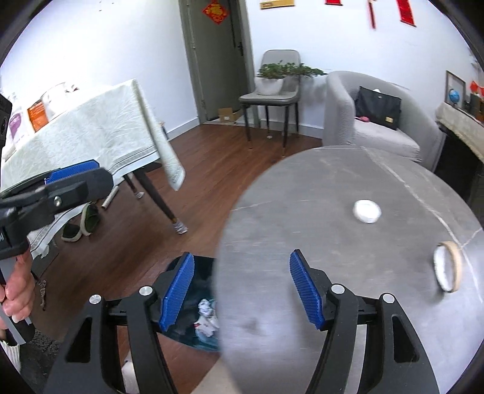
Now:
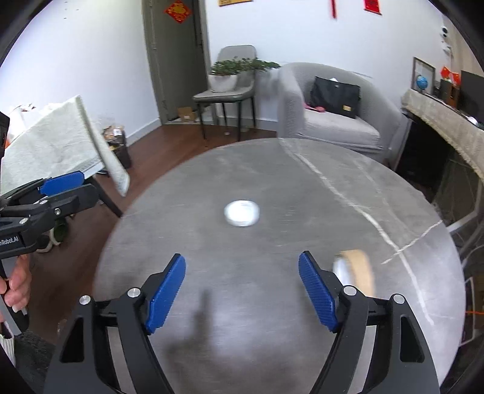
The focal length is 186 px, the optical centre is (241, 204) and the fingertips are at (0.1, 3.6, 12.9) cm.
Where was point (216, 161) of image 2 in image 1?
[319, 162]
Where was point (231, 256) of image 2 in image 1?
[369, 249]
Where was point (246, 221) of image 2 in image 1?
[372, 218]
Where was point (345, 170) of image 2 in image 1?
[418, 181]
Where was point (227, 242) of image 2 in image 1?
[361, 236]
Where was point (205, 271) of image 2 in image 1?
[353, 263]
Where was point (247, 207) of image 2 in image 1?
[370, 206]
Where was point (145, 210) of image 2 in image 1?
[264, 204]
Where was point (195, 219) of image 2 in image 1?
[326, 215]
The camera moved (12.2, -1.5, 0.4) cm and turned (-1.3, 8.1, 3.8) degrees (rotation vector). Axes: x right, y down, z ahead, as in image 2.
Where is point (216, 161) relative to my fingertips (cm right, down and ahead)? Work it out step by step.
Match in image 1: (319, 162)
Lens distortion: too large to triangulate
Depth ~ 29.3 cm
Right of the camera = (x - centre x) * depth / focal length = (216 - 241) * 29.3 / 186 = -3.9 cm
Down from the camera = (y - centre y) * depth / focal length = (161 - 204) * 29.3 / 186 = -6.8 cm
Offset = (right, down, depth) - fingertips = (-3.9, -6.8, 29.3) - (0.1, 3.6, 12.9) = (-4.0, -10.4, 16.4) cm
Between the fingers? no
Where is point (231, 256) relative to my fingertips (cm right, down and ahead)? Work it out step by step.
Match in image 1: (369, 249)
Lens distortion: too large to triangulate
Depth ~ 17.0 cm
Right of the camera = (x - centre x) * depth / focal length = (231 - 241) * 17.0 / 186 = -0.9 cm
Down from the camera = (y - centre y) * depth / focal length = (256 - 204) * 17.0 / 186 = 4.8 cm
Offset = (right, down, depth) - fingertips = (-0.9, 4.8, 17.0) - (0.1, 3.6, 12.9) = (-1.0, 1.2, 4.1) cm
Between the fingers? no
